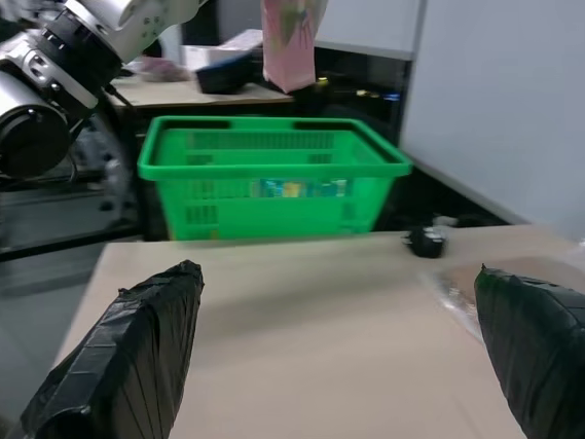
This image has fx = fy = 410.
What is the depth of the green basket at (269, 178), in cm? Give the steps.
Real span ≈ 36.9 cm
Opposite edges: (143, 178), (393, 178)
Span in the image = 393 - 143 = 250 px
Depth = focal length × real span / span in the image = 410 × 36.9 / 250 = 60.5 cm
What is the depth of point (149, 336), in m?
0.069
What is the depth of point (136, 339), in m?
0.065
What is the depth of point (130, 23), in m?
0.304
